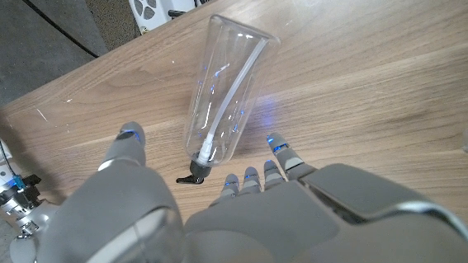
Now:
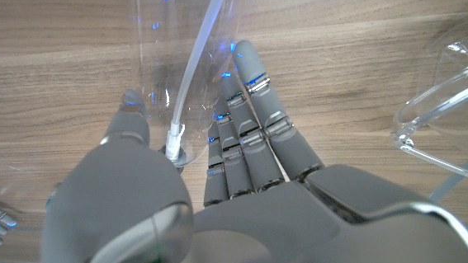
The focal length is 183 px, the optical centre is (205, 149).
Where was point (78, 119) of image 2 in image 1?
[171, 165]
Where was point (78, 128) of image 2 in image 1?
[170, 172]
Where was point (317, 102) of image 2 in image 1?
[377, 128]
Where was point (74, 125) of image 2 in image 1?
[168, 170]
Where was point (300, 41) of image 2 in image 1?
[346, 84]
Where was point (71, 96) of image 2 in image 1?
[169, 149]
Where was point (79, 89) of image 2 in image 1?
[175, 144]
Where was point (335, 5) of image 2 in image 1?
[373, 53]
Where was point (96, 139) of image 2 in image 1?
hidden
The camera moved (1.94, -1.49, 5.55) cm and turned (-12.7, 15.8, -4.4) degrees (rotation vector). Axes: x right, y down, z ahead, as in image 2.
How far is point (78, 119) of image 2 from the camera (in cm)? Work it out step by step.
Same point in image 1: (171, 165)
Lens distortion: small
Without the rotation = (171, 165) rotated by (12.7, -15.8, 4.4) degrees = (114, 119)
Parallax in x = 114 - 78 = 36 px
Pixels from centre = 114 - 205 = -91 px
Depth = (focal length * move right - pixels from centre * move ahead) / parallax = (183 * 1.94 - (-91) * 5.55) / 36 = (355.02 - (-505.05)) / 36 = 860.07 / 36 = 23.9 cm
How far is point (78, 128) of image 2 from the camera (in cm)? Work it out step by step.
Same point in image 1: (170, 172)
Lens distortion: small
Without the rotation = (170, 172) rotated by (12.7, -15.8, 4.4) degrees = (113, 126)
Parallax in x = 113 - 78 = 35 px
Pixels from centre = 113 - 205 = -92 px
Depth = (focal length * move right - pixels from centre * move ahead) / parallax = (183 * 1.94 - (-92) * 5.55) / 35 = (355.02 - (-510.6)) / 35 = 865.62 / 35 = 24.7 cm
